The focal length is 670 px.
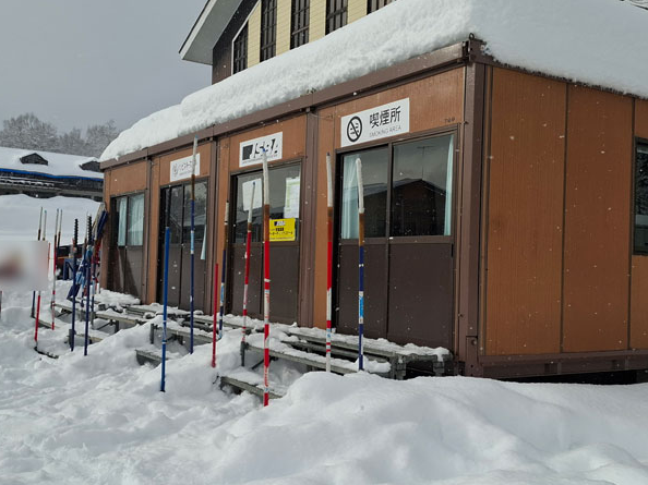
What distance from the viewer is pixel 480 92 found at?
6.13m

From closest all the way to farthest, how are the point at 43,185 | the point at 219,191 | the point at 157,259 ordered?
the point at 219,191, the point at 157,259, the point at 43,185

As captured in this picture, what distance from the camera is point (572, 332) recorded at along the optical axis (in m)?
6.81

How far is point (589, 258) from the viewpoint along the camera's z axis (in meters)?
6.92

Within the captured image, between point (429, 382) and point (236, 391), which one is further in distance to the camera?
point (236, 391)

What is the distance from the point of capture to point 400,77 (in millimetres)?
6829

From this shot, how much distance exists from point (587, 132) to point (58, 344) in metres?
7.57

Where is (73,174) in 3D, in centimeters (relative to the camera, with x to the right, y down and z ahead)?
(-1910, -516, 5022)

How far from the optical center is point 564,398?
17.9 feet

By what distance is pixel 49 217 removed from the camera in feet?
137

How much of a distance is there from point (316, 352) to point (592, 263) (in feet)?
9.70

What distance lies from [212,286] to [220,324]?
1.91 metres

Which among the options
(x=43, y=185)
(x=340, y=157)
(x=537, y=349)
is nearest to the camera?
(x=537, y=349)

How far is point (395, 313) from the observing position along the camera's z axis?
690 cm

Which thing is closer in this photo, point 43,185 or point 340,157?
point 340,157

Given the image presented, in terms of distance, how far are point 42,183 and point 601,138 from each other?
48.7m

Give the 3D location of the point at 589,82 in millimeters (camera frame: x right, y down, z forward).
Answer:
(2641, -1602, 6841)

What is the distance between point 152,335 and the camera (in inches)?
344

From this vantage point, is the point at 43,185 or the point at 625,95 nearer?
the point at 625,95

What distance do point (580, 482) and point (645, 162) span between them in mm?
4757

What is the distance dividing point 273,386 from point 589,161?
3.87m

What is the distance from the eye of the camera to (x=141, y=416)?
5.86 meters

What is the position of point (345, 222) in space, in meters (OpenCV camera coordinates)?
(0.24, -0.22, 7.66)
